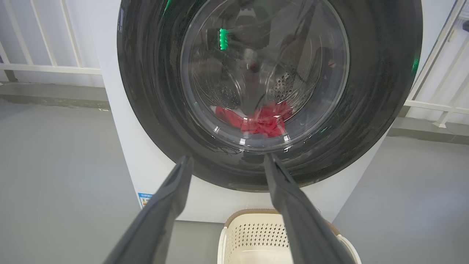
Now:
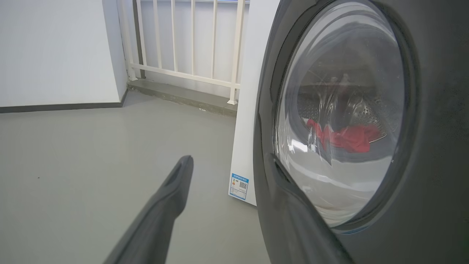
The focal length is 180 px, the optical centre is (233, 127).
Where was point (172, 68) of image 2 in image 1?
[48, 62]
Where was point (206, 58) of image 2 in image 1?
[93, 43]
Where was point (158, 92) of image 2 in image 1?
[36, 98]
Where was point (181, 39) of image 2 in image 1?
[51, 20]
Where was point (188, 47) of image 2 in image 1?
[64, 32]
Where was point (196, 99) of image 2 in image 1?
[93, 99]
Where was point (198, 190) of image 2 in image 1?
[102, 222]
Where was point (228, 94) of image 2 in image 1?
hidden
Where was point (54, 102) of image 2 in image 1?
out of view
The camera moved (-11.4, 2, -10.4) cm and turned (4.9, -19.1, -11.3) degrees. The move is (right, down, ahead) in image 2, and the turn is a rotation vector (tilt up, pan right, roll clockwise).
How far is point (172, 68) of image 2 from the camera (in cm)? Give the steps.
Same point in image 1: (48, 62)
Lens distortion: too large to triangulate
Depth: about 136.7 cm
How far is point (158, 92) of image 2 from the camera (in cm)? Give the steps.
Same point in image 1: (36, 98)
Lens distortion: too large to triangulate
Depth: about 141.2 cm
